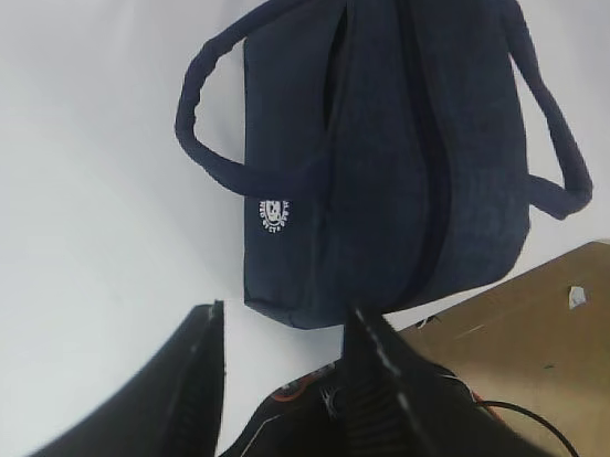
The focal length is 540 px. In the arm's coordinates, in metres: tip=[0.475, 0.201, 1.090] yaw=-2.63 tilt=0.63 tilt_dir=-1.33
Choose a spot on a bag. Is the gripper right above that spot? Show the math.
Bag: pixel (384, 180)
Spot straight below the gripper: (203, 334)
Offset right in the picture: about 0.069 m
Offset up in the picture: about 0.072 m
Picture right, in the arm's axes = (cos(yaw), sin(yaw)) = (cos(-2.63), sin(-2.63)) = (-0.872, -0.490)
Picture up, in the arm's axes = (-sin(yaw), cos(yaw)) = (0.490, -0.872)
Move = offset right * picture right + offset up * picture up = 0.069 * (-0.872, -0.490) + 0.072 * (0.490, -0.872) = (-0.025, -0.097) m
Goal = tip + move = (0.475, 0.201) + (-0.025, -0.097) = (0.450, 0.104) m
Length of the move = sqrt((-0.025)^2 + (-0.097)^2) = 0.100 m
Lined up (within 0.02 m)? 0.100 >= 0.02, so no
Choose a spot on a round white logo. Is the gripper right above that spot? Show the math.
Round white logo: pixel (273, 210)
Spot straight below the gripper: (203, 334)
Offset right in the picture: about 0.037 m
Offset up in the picture: about 0.081 m
Picture right, in the arm's axes = (cos(yaw), sin(yaw)) = (cos(-2.63), sin(-2.63)) = (-0.872, -0.490)
Picture up, in the arm's axes = (-sin(yaw), cos(yaw)) = (0.490, -0.872)
Move = offset right * picture right + offset up * picture up = 0.037 * (-0.872, -0.490) + 0.081 * (0.490, -0.872) = (0.007, -0.089) m
Goal = tip + move = (0.475, 0.201) + (0.007, -0.089) = (0.482, 0.112) m
Length of the move = sqrt(0.007^2 + (-0.089)^2) = 0.089 m
Lined up (within 0.02 m)? 0.089 >= 0.02, so no
